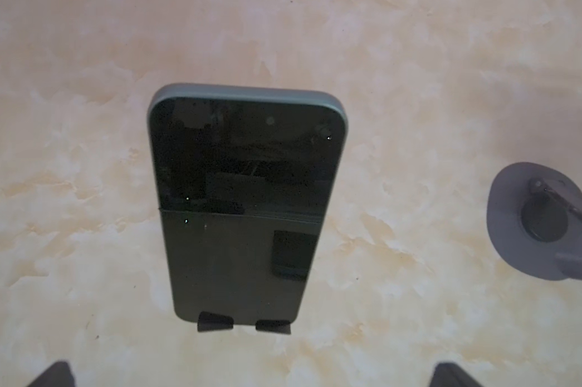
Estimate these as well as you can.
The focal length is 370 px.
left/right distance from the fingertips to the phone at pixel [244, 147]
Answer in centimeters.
Approximately 0.3 cm left.

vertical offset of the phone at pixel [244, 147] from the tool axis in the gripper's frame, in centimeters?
Roughly 3.3 cm up.

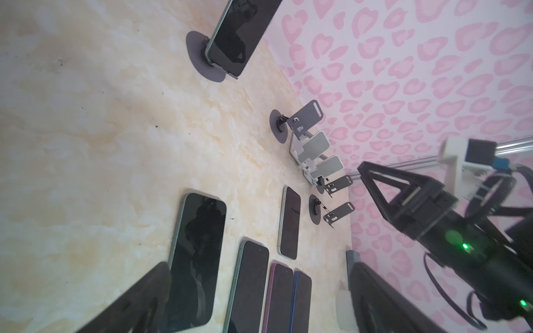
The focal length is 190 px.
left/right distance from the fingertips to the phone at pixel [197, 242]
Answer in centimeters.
Approximately 8.3 cm left.

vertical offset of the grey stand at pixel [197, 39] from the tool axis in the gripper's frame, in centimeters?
Roughly 12.5 cm up.

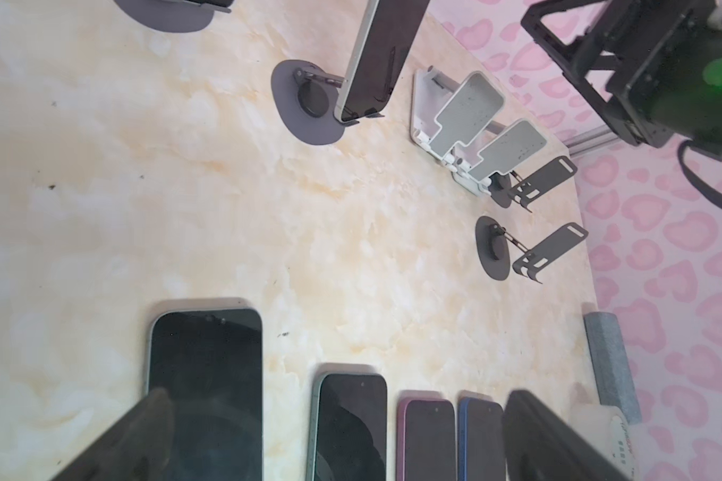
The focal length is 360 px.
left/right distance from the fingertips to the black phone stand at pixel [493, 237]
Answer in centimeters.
Approximately 21.4 cm right.

